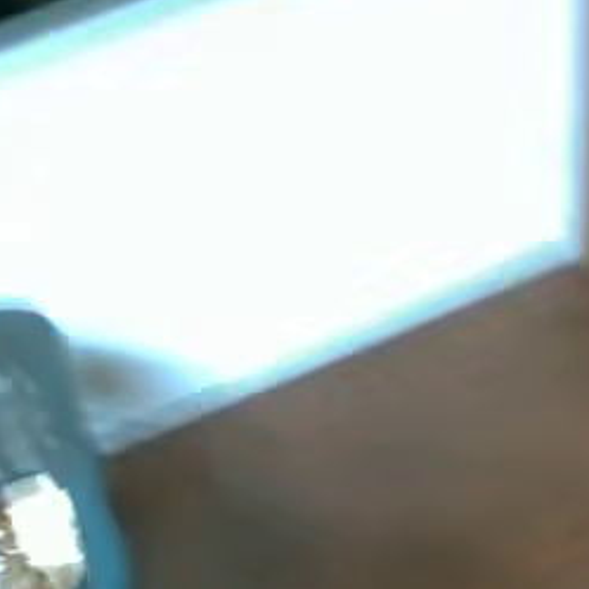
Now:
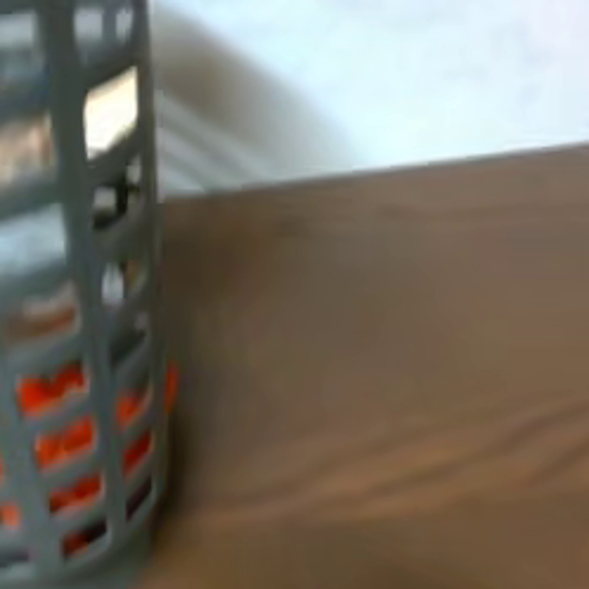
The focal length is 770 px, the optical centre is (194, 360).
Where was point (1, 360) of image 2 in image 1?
out of view
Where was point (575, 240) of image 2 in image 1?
[401, 450]
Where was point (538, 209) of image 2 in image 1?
[372, 418]
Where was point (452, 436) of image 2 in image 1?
out of view
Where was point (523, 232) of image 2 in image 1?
[365, 449]
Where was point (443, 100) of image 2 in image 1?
[286, 334]
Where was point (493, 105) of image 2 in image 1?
[323, 326]
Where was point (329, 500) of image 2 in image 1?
out of view
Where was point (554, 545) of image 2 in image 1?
out of view
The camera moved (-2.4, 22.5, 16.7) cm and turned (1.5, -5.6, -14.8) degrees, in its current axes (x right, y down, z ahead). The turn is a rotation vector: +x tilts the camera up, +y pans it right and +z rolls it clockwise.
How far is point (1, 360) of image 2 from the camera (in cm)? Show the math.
In image 1: out of view, so can't triangulate
Depth by eye ≈ 20.1 cm
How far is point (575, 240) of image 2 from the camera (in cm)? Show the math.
In image 1: (401, 450)
Lens distortion: small
Corrected for the turn = (401, 450) rotated by (-1.5, 5.6, 14.8) degrees = (450, 535)
Shift in y = 535 - 240 = 295 px
Pixels from centre = 535 - 360 = 175 px
Depth = (focal length × move down - pixels from centre × move ahead) / shift = (770 × 22.5 - 175 × 16.7) / 295 = (17325 - 2922.5) / 295 = 14402.5 / 295 = 48.8 cm
